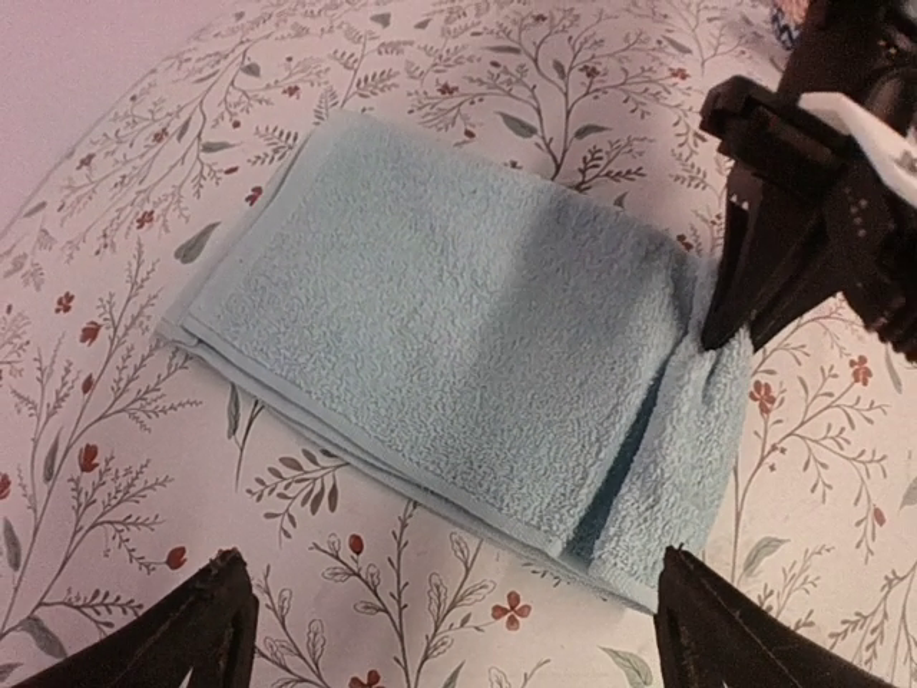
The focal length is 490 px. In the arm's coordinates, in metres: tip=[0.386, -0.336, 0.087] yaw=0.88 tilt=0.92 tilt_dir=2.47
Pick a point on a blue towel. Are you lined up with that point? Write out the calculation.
Blue towel: at (466, 326)
Where the gripper would land, going straight down: (464, 578)
Error right in the picture ≈ 0.001 m
Error up in the picture ≈ 0.105 m
Picture right, in the arm's axes = (cos(yaw), sin(yaw)) = (cos(0.88), sin(0.88)) = (0.637, 0.771)
Picture up, in the arm's axes = (-sin(yaw), cos(yaw)) = (-0.771, 0.637)
Move = error right · picture right + error up · picture up = 0.001 · (0.637, 0.771) + 0.105 · (-0.771, 0.637) = (-0.080, 0.068) m
Target = tip + move = (0.386, -0.336) + (-0.080, 0.068) = (0.306, -0.268) m
Distance to move = √((-0.080)² + 0.068²) = 0.105 m
Lined up (within 0.02 m)? 0.105 ≥ 0.02, so no
